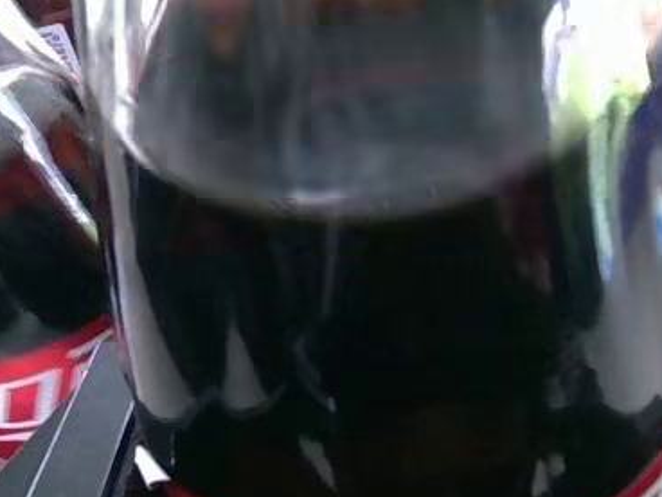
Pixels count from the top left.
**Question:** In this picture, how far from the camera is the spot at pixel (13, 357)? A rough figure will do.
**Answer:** 4 inches

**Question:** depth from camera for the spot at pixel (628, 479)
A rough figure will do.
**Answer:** 2 inches

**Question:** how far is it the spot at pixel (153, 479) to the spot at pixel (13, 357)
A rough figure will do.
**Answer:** 2 inches

